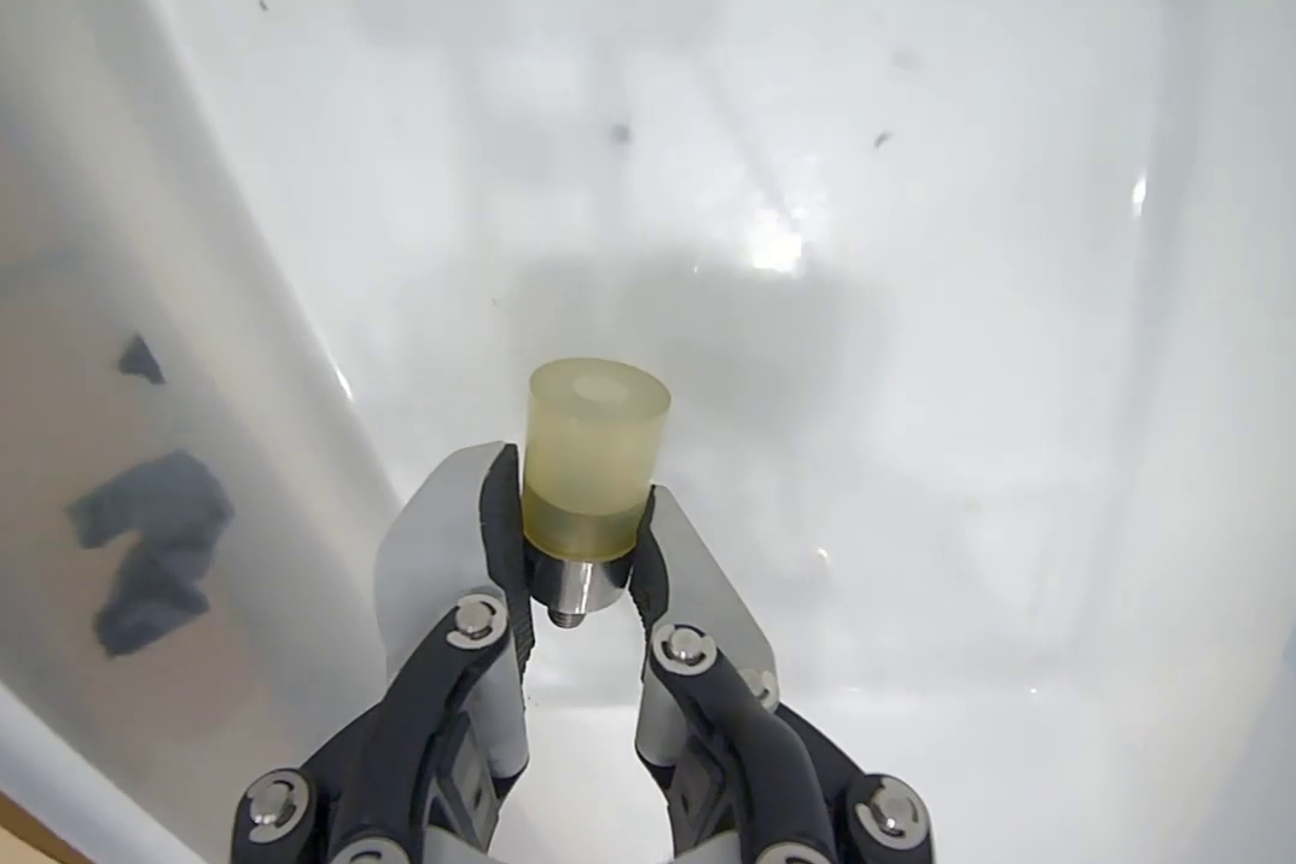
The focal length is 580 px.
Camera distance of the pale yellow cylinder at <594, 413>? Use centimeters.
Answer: 10.1
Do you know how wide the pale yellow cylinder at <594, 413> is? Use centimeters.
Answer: 2.5
